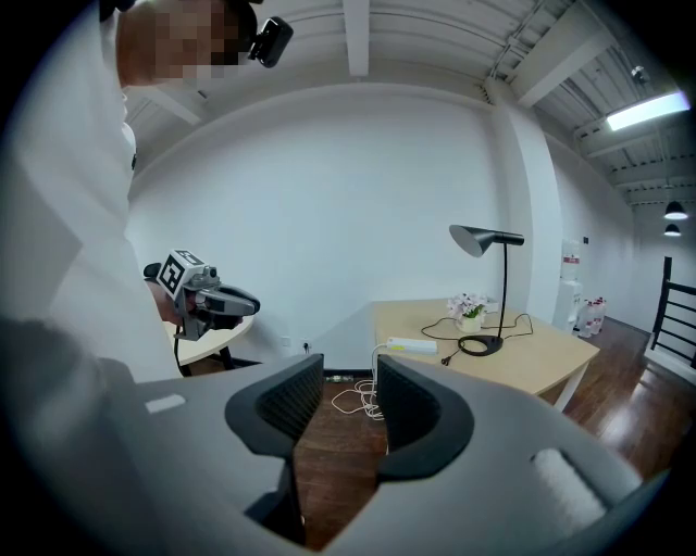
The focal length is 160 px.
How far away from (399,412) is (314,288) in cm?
121.0

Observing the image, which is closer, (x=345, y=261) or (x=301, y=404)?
(x=301, y=404)

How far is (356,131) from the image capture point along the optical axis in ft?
3.408

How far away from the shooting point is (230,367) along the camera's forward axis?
3.240 feet

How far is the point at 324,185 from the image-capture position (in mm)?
1121

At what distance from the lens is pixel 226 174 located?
44.36 inches

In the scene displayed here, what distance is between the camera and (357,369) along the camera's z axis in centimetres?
135.5

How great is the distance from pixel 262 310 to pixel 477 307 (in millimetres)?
1504

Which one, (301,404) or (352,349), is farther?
(352,349)

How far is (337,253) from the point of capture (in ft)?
3.923

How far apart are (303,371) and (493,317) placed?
3.718 ft

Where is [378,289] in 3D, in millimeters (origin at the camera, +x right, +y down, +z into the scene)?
(225, 103, 1221)

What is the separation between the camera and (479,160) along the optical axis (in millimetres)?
1006

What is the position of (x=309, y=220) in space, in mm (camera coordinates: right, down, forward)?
(-295, -408, 1168)

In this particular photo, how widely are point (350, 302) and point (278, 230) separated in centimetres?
78.7

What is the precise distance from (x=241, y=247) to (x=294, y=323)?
0.779 metres

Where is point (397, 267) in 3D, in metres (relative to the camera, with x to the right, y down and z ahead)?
(0.358, -0.060, 1.188)

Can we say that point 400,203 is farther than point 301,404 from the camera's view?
Yes

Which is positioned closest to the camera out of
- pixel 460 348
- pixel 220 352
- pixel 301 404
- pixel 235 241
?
pixel 301 404

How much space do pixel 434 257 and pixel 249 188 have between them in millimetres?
1584

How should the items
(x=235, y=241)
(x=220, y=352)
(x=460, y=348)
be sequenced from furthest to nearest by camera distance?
1. (x=235, y=241)
2. (x=220, y=352)
3. (x=460, y=348)

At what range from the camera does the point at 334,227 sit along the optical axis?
116.7 cm

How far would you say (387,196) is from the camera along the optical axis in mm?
1112
